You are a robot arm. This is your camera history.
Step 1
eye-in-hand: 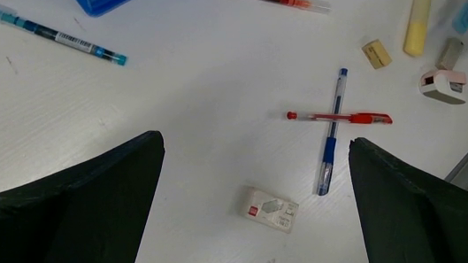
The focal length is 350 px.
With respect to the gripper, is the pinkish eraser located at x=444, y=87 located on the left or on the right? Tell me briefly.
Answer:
The answer is right.
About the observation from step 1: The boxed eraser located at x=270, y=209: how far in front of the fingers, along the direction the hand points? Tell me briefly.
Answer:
Around 5.8 centimeters to go.
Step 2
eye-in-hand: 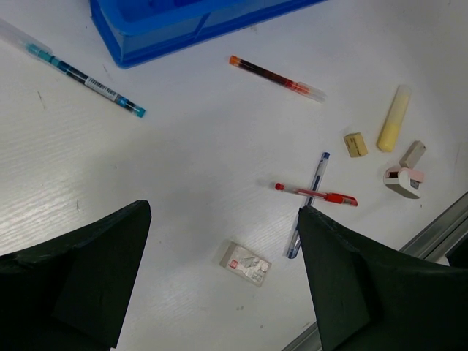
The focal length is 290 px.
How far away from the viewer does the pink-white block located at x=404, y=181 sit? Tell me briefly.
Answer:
Estimated at 42.1 centimeters.
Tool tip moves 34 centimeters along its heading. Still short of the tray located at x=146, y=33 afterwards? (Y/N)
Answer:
N
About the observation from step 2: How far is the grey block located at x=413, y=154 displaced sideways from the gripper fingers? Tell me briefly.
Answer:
Should be 28.8 centimeters right.
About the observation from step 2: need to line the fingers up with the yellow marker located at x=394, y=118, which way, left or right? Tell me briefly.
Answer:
I'm going with right.
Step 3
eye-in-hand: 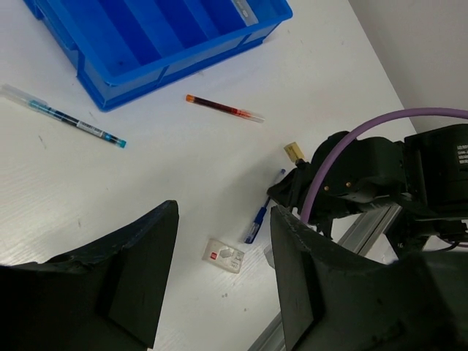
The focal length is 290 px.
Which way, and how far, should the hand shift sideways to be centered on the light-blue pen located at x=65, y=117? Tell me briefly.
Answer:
Estimate: 19.6 centimeters left.
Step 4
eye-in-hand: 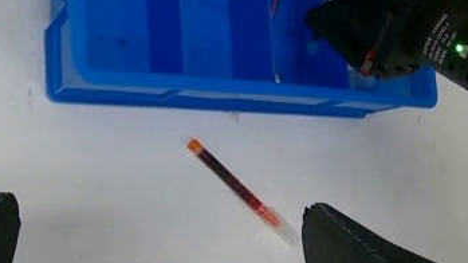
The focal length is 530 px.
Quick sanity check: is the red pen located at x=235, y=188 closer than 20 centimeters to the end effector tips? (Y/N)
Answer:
N
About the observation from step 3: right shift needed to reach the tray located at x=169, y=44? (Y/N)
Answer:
N
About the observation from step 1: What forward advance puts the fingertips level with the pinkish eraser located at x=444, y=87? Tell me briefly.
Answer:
That'd be 21.7 centimeters.
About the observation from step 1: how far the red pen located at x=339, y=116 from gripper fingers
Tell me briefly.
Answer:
The red pen located at x=339, y=116 is 26.4 centimeters away.
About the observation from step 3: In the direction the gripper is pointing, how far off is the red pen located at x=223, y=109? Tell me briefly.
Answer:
About 29.6 centimeters along the axis.
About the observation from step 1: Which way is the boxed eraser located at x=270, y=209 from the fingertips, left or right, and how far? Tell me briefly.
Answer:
Estimate: 0.8 centimeters right.
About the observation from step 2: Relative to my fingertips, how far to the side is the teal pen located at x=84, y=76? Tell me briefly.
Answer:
That's 13.6 centimeters left.
